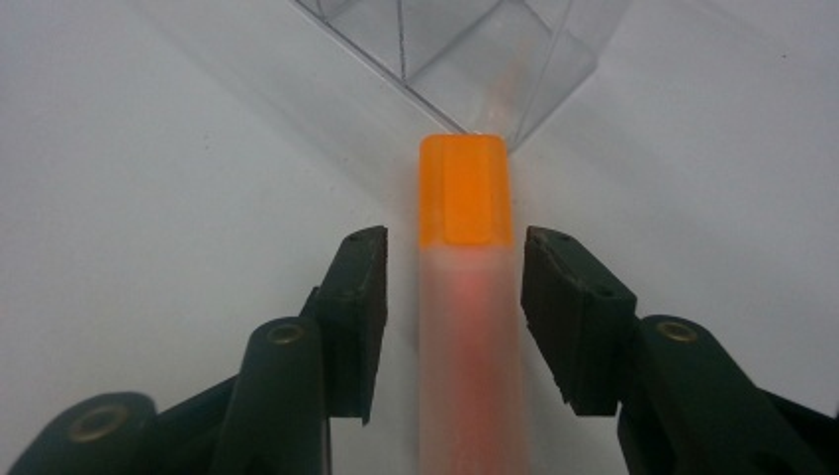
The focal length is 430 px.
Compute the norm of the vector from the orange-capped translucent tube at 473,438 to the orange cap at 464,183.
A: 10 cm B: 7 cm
B
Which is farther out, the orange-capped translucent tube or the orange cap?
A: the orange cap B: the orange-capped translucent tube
A
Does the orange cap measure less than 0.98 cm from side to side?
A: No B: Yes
A
